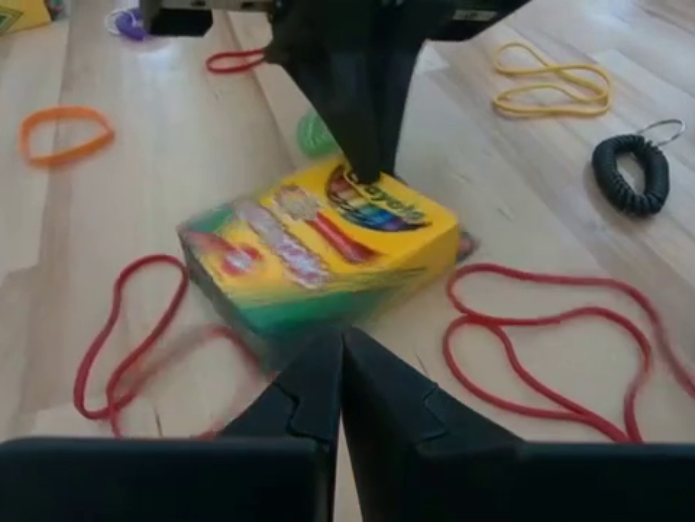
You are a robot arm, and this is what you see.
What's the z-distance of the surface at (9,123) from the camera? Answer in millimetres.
290 mm
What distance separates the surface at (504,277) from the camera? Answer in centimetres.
21.3 cm
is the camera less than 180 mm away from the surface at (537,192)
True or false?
false
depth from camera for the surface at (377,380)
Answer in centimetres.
7.8 cm
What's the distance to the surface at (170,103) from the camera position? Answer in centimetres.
30.7 cm
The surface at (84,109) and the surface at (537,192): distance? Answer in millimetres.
285 mm
